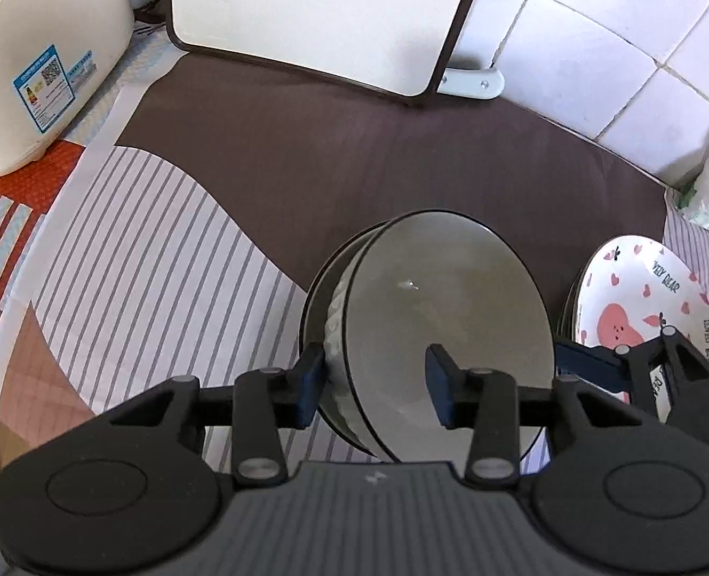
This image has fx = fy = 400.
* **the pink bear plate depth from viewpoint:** 11 inches
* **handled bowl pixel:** not visible
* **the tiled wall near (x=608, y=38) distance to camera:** 9 inches
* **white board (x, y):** (x=315, y=1)
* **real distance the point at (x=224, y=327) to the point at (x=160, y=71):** 10 inches
